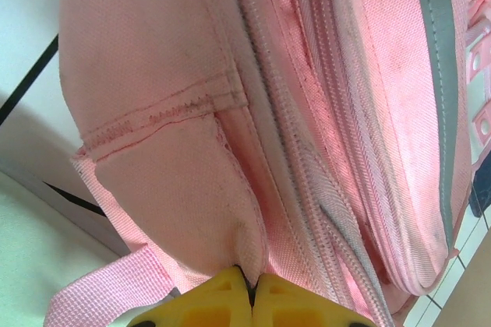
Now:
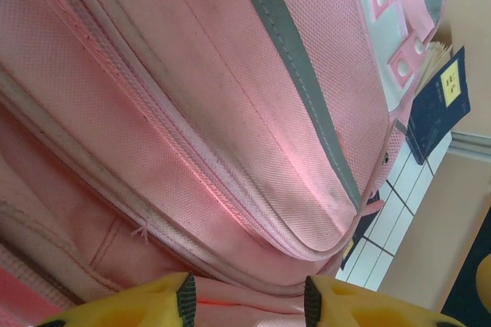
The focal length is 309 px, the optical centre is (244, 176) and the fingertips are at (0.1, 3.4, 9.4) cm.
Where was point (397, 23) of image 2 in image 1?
[483, 87]
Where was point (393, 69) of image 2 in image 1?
[477, 127]
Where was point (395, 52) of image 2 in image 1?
[479, 112]
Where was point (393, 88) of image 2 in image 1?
[475, 144]
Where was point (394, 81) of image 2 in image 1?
[477, 138]
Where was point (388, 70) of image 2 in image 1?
[473, 127]
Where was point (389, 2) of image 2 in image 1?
[481, 68]
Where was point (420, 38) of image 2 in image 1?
out of view
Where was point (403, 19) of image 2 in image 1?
[488, 83]
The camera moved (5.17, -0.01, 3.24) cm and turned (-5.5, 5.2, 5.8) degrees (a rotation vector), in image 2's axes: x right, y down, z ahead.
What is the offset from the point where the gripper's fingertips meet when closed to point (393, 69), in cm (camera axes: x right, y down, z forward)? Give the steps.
Same point in image 1: (477, 127)
Lens distortion: small
Without the rotation = (477, 127) rotated by (5.5, -5.2, -5.8) degrees = (433, 79)
Parallax in x = 433 - 393 = 40 px
Pixels from centre = 433 - 244 = 189 px
Depth = (focal length · move right - pixels from centre · move ahead) / parallax = (309 · 5.17 - 189 · 3.24) / 40 = (1597.53 - 612.36) / 40 = 985.17 / 40 = 24.6 cm
Right of the camera ≈ 12.0 cm
Down from the camera ≈ -8.7 cm
Offset = (right, down, depth) - fingertips = (12.0, -8.7, 24.6) - (0.1, 3.4, 9.4) = (11.9, -12.1, 15.2) cm
Would the fingertips close on that exact spot? no
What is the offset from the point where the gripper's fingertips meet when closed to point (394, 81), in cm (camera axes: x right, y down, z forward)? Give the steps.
Same point in image 1: (477, 138)
Lens distortion: small
Without the rotation = (477, 138) rotated by (5.5, -5.2, -5.8) degrees = (434, 90)
Parallax in x = 434 - 394 = 40 px
Pixels from centre = 434 - 244 = 190 px
Depth = (focal length · move right - pixels from centre · move ahead) / parallax = (309 · 5.17 - 190 · 3.24) / 40 = (1597.53 - 615.6) / 40 = 981.93 / 40 = 24.5 cm
Right of the camera = (x - centre x) · depth / focal length = (394 - 244) · 24.5 / 309 = 11.9 cm
Down from the camera = (y - centre y) · depth / focal length = (81 - 176) · 24.5 / 309 = -7.5 cm
Offset = (right, down, depth) - fingertips = (11.9, -7.5, 24.5) - (0.1, 3.4, 9.4) = (11.8, -10.9, 15.1) cm
Would the fingertips close on that exact spot? no
